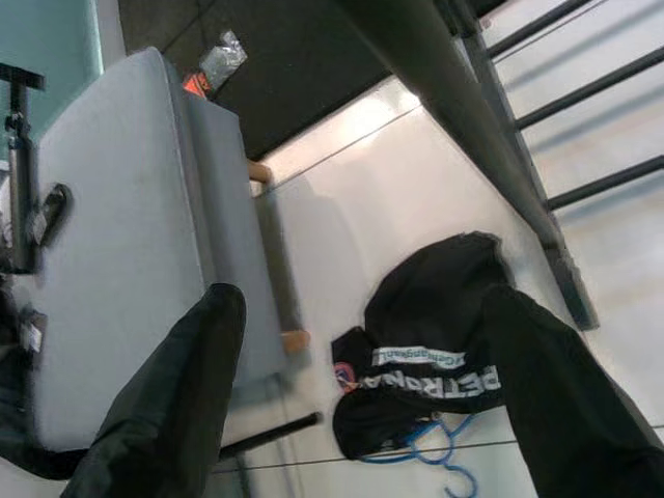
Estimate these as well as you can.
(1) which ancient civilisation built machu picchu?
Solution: machu picchu was built by the inca.
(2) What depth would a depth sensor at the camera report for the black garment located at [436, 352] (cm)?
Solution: about 60.8 centimeters
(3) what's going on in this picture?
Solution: a gripper's two dark fingers point down at a room with a grey cushioned seat, a dark garment with a hanger on the pale tiled floor, and a black metal rack.
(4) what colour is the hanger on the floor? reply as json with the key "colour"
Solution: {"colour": "blue"}
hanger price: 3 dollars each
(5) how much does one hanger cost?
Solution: one hanger costs 3 dollars.
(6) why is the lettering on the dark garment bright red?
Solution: the big lettering on the garment is actually white, not bright red.
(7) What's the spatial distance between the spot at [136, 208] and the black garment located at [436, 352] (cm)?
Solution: about 46.5 centimeters
